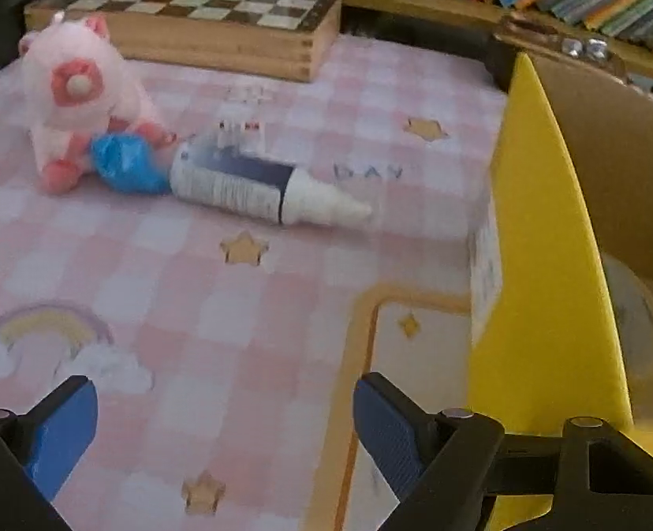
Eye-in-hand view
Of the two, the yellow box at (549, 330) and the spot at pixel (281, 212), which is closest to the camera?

In this photo, of the yellow box at (549, 330) and the spot at pixel (281, 212), the one closer to the camera is the yellow box at (549, 330).

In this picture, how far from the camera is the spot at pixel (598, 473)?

From the lens, the spot at pixel (598, 473) is about 0.083 metres away.

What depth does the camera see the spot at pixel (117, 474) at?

The spot at pixel (117, 474) lies at roughly 0.206 metres from the camera.

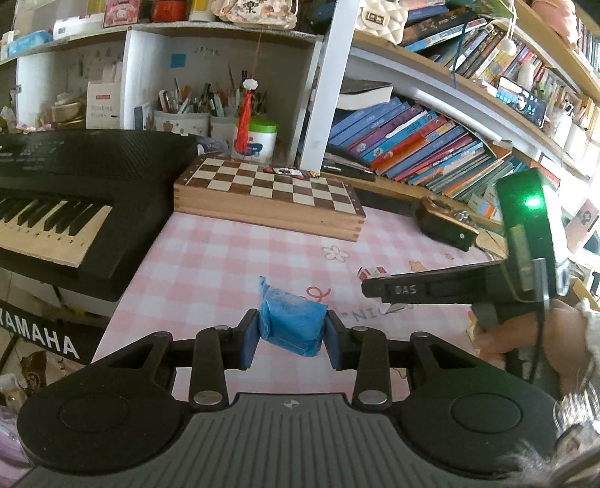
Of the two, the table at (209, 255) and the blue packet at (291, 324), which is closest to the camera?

In this photo, of the table at (209, 255) and the blue packet at (291, 324), the one closer to the camera is the blue packet.

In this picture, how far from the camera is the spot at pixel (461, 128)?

From the lens, the spot at pixel (461, 128) is about 0.527 metres away.

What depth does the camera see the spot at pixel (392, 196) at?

The spot at pixel (392, 196) lies at roughly 0.559 metres from the camera.

